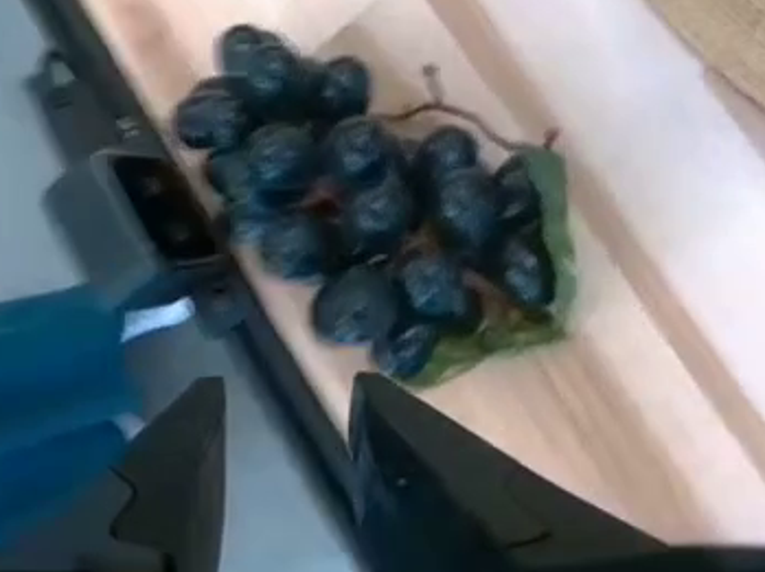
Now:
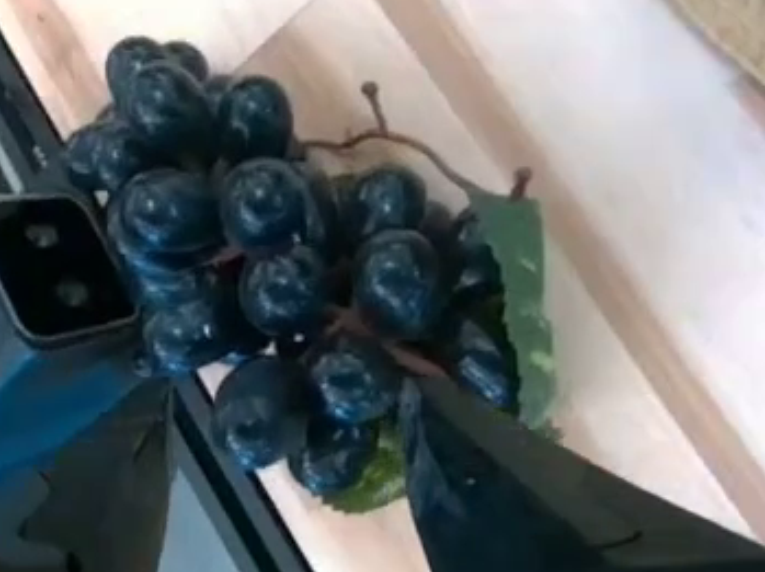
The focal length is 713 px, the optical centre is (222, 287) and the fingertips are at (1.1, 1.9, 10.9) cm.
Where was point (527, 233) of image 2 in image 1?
[559, 175]
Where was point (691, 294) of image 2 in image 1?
[670, 235]
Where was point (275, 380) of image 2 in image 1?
[370, 284]
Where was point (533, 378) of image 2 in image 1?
[565, 277]
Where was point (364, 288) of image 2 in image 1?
[437, 214]
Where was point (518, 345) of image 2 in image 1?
[554, 253]
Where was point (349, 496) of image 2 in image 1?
[416, 377]
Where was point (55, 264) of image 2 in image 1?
[161, 208]
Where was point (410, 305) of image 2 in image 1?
[475, 225]
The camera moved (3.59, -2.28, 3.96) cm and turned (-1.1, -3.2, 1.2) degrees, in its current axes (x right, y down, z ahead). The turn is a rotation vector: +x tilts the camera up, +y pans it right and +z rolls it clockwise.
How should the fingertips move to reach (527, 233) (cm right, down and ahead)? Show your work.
In image 1: (559, 175)
Lens distortion: small
Without the rotation = (559, 175) rotated by (1.1, 3.2, -1.2) degrees = (608, 150)
Parallax in y = 150 - 233 = -83 px
Pixels from centre = 150 - 287 = -137 px
Depth = (focal length * move down - pixels from centre * move ahead) / parallax = (713 * (-2.28) - (-137) * 3.96) / (-83) = (-1625.64 - (-542.52)) / (-83) = -1083.12 / (-83) = 13.0 cm
Right of the camera = (x - centre x) * depth / focal length = (527 - 222) * 13.0 / 713 = 5.6 cm
Down from the camera = (y - centre y) * depth / focal length = (233 - 287) * 13.0 / 713 = -1.0 cm
Offset = (right, down, depth) - fingertips = (5.6, -1.0, 13.0) - (1.1, 1.9, 10.9) = (4.5, -2.9, 2.1) cm
Between the fingers? no
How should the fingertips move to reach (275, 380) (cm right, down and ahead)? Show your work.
In image 1: (370, 284)
Lens distortion: small
Without the rotation = (370, 284) rotated by (1.1, 3.2, -1.2) degrees = (412, 267)
Parallax in x = 412 - 275 = 137 px
Pixels from centre = 412 - 222 = 190 px
Depth = (focal length * move right - pixels from centre * move ahead) / parallax = (713 * 3.59 - 190 * 3.96) / 137 = (2559.67 - 752.4) / 137 = 1807.27 / 137 = 13.2 cm
Right of the camera = (x - centre x) * depth / focal length = (275 - 222) * 13.2 / 713 = 1.0 cm
Down from the camera = (y - centre y) * depth / focal length = (380 - 287) * 13.2 / 713 = 1.7 cm
Offset = (right, down, depth) - fingertips = (1.0, 1.7, 13.2) - (1.1, 1.9, 10.9) = (-0.1, -0.2, 2.3) cm
Between the fingers? no
